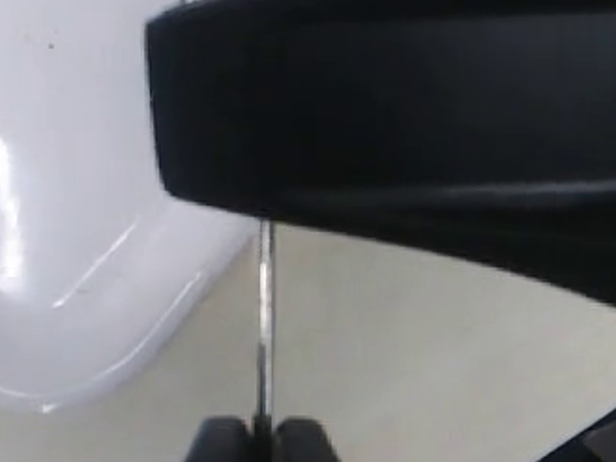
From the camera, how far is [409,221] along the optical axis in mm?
78

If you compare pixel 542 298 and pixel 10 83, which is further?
pixel 542 298

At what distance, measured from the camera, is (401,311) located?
0.265m

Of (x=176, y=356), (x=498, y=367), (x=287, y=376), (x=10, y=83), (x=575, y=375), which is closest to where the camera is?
(x=10, y=83)

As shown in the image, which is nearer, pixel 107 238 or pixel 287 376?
pixel 107 238

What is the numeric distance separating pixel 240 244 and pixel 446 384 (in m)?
0.097

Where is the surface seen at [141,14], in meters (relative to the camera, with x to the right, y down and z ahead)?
(-0.035, -0.046, 0.195)

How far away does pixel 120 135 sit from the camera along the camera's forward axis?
0.638 ft

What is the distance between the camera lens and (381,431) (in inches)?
10.38

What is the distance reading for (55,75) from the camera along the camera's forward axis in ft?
0.600

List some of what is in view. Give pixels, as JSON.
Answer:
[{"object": "thin straight grey metal skewer", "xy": [266, 318]}]

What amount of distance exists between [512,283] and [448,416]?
4.8 cm

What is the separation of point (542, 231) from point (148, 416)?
0.492 feet

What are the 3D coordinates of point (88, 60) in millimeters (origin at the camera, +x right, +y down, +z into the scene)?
(-45, -35, 188)

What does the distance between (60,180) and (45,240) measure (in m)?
0.013

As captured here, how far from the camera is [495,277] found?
29.3 cm

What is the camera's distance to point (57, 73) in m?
0.183

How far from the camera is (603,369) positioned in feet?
1.125
